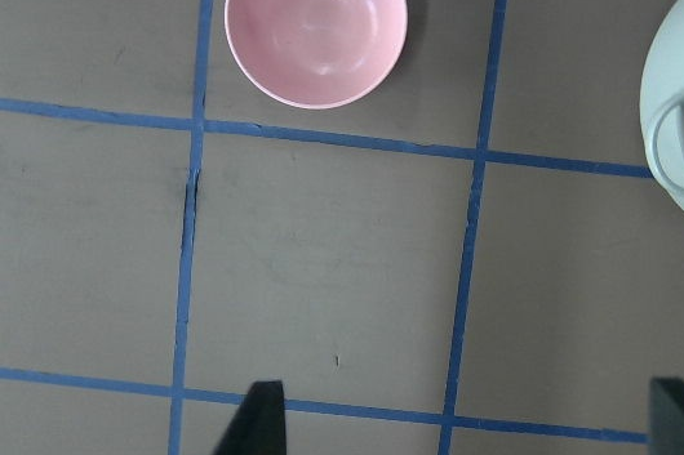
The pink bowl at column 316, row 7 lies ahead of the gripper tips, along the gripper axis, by 34.4 centimeters.
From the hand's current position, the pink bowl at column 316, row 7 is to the left.
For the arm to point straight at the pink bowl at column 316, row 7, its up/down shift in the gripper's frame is 16.3 centimeters up.
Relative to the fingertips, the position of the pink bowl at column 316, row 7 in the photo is higher.
